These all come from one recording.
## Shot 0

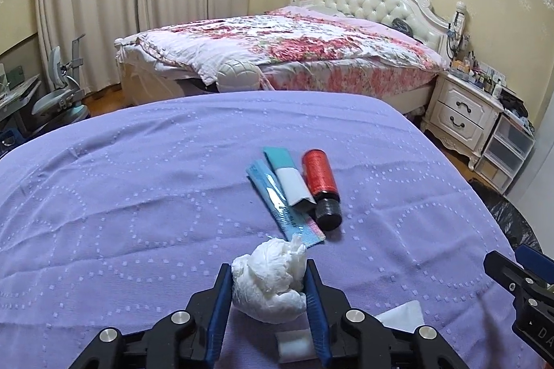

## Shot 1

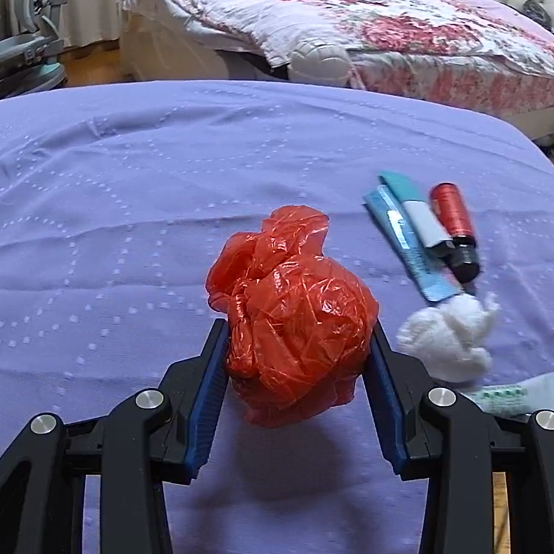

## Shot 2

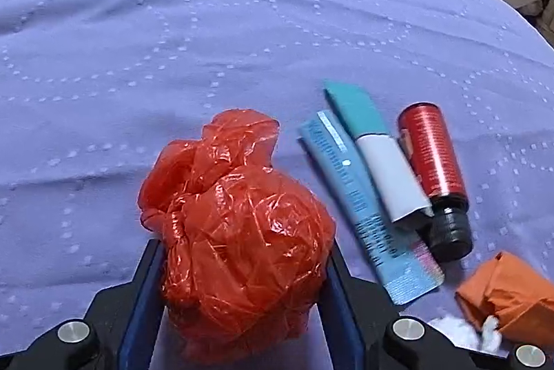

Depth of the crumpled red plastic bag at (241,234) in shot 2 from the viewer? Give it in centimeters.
10.1 cm
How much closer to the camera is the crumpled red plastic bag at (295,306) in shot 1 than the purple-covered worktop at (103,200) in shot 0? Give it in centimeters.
8.4 cm
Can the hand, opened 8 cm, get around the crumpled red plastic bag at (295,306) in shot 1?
Yes
